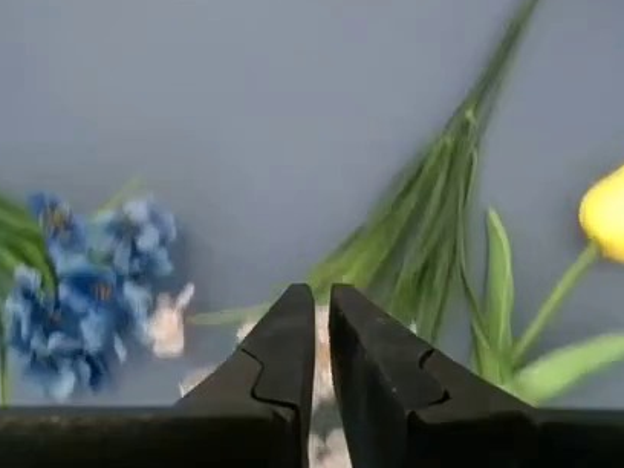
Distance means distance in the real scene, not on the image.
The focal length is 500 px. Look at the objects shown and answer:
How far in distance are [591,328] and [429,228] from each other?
88mm

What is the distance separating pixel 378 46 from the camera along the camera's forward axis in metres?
0.27

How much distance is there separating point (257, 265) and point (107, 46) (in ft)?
0.54

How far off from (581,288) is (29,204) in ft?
0.99

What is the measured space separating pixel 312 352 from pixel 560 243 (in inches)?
8.41

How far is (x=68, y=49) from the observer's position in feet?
0.96

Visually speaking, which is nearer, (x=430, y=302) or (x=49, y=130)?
(x=430, y=302)

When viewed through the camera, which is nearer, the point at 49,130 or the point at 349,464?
the point at 349,464

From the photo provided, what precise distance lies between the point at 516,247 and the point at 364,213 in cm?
7.6

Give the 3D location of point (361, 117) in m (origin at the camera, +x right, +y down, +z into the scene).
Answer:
(0.026, -0.063, 0.267)

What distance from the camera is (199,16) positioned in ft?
0.94

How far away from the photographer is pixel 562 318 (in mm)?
246

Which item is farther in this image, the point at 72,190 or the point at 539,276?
the point at 72,190

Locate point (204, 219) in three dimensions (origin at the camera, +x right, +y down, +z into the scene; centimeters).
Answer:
(-6.0, -0.8, 27.0)

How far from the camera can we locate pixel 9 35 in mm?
298

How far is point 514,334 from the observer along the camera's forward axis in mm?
247

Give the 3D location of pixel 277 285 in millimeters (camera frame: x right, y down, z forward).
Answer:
(-19, 27, 262)

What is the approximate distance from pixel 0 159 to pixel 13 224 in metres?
0.05

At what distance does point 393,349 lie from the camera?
7.5 cm

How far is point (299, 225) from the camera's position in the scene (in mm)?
264

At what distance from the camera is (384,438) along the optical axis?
66mm
